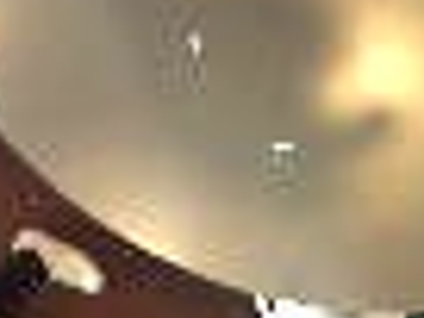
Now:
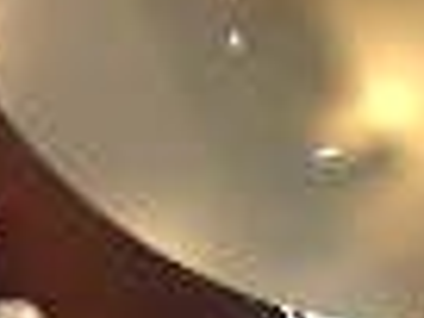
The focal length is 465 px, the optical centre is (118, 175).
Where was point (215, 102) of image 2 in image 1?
[180, 101]
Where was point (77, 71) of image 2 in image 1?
[49, 72]
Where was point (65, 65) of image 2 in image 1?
[37, 66]
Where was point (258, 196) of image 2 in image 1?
[223, 191]
